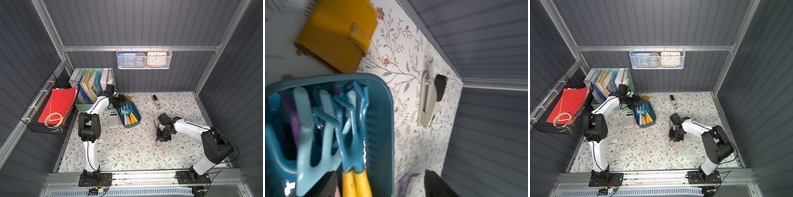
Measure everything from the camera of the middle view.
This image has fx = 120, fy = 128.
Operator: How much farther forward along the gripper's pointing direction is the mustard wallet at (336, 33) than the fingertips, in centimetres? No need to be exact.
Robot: 11cm
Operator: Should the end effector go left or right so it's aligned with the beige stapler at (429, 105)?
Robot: right
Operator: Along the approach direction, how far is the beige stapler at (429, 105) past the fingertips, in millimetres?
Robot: 246mm
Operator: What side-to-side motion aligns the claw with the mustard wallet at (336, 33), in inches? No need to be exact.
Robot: left 2in
